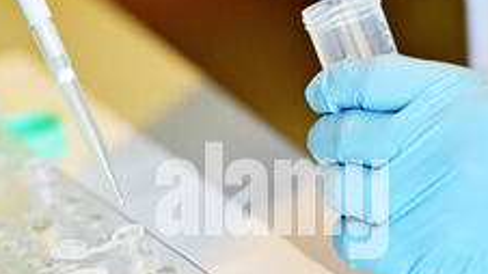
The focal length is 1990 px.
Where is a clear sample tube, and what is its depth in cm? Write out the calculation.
Pixel: (348, 26)
Opposite edges: (307, 29), (387, 24)
Span in pixels = sqrt((387 - 307)^2 + (29 - 24)^2) = 80 px
Real span ≈ 2.9 cm
Depth = focal length * real span / span in pixels = 1990 * 2.9 / 80 = 72.1 cm
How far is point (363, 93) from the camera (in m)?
0.701
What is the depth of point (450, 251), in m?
0.695
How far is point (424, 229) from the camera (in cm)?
70.0
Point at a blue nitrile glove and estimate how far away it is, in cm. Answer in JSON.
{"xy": [480, 193], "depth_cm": 69.8}
